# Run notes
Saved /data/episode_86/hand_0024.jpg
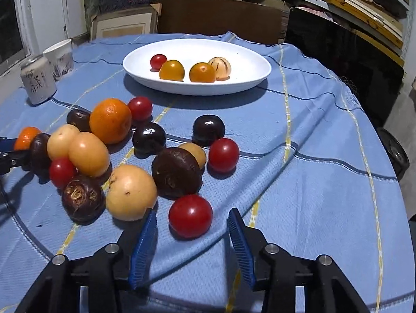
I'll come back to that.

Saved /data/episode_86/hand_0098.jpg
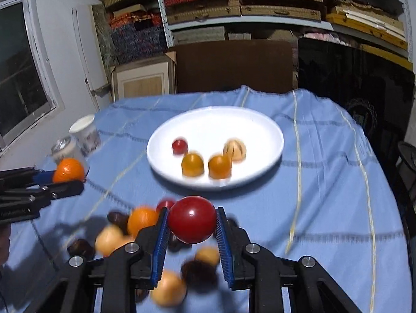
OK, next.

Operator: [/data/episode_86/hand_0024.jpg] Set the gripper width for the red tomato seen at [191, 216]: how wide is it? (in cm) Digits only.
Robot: 3.1
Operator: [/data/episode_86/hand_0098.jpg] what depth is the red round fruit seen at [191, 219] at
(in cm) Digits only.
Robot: 10.3
